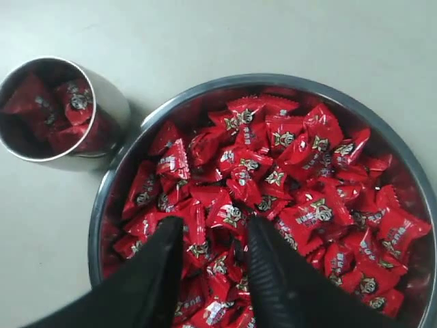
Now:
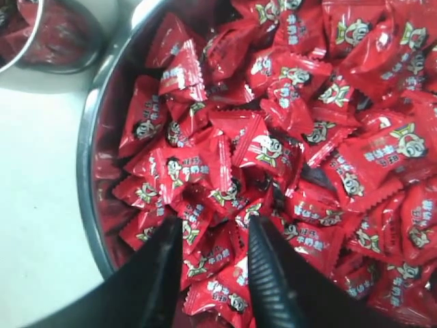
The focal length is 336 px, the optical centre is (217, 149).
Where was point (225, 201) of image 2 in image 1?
[199, 254]
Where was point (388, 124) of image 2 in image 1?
[311, 199]
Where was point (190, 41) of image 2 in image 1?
[180, 139]
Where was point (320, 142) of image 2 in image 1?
[267, 210]
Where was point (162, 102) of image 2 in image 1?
[156, 180]
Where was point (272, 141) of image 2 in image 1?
[234, 208]
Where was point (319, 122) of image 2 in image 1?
[266, 196]
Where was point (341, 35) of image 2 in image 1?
[277, 140]
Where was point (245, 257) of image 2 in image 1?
[213, 301]
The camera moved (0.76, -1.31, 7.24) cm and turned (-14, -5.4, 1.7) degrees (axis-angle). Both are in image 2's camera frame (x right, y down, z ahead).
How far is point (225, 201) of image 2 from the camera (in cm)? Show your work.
In image 1: (199, 254)
Lens distortion: small
Without the rotation = (199, 254) rotated by (14, 5.4, -1.7) degrees = (233, 169)
Shift in y = 169 − 201 = -32 px
Pixels from centre = 169 − 149 = 20 px
Depth = (focal length × move down − pixels from centre × move ahead) / shift = (336 × (-1.31) − 20 × 7.24) / (-32) = (-440.16 − 144.8) / (-32) = -584.96 / (-32) = 18.3 cm
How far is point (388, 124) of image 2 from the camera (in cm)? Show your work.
In image 1: (311, 199)
Lens distortion: small
Without the rotation = (311, 199) rotated by (14, 5.4, -1.7) degrees = (346, 113)
Shift in x = 346 − 388 = -42 px
Pixels from centre = 346 − 217 = 129 px
Depth = (focal length × move right − pixels from centre × move ahead) / shift = (336 × 0.76 − 129 × 7.24) / (-42) = (255.36 − 933.96) / (-42) = -678.6 / (-42) = 16.2 cm
